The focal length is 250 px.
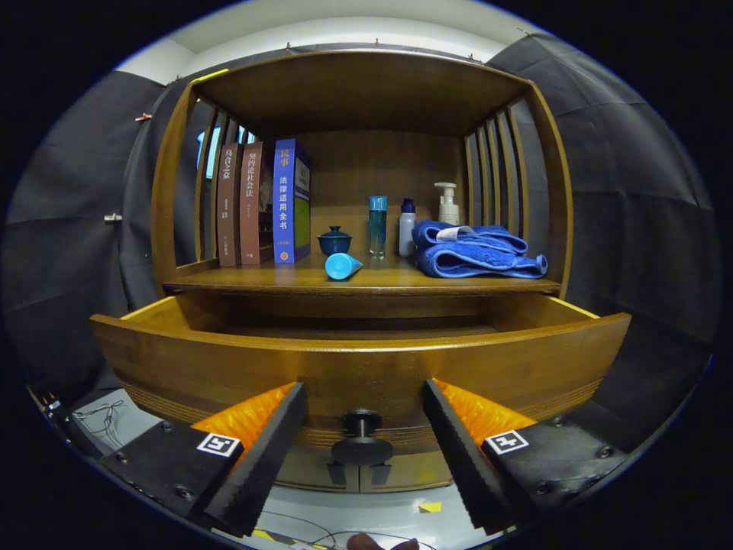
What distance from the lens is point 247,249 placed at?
424 mm

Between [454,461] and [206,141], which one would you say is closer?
[454,461]

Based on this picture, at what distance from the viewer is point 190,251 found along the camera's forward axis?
864mm

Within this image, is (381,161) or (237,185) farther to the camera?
(381,161)

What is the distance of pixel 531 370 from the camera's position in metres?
0.150

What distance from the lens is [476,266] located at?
0.307m

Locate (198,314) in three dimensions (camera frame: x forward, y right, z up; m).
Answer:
(0.301, -0.245, -0.063)

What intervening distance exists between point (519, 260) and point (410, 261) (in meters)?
0.196

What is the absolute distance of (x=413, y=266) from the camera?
389 mm

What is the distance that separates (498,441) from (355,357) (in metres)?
0.099

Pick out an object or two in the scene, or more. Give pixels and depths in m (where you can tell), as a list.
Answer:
- small white bottle (407, 226)
- dark blue lidded cup (334, 240): 0.474 m
- countertop (360, 285): 0.267 m
- folded blue towel (477, 250): 0.297 m
- pump bottle (447, 203): 0.488 m

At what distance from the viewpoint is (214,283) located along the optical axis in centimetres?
26.5

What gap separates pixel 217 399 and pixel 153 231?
0.840ft

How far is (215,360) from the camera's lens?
14.1 cm

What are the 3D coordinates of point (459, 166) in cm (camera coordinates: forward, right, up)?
(54.9, 23.4, 31.7)

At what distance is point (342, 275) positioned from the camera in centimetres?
28.9

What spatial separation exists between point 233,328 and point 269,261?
0.525 ft

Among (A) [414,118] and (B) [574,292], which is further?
(B) [574,292]
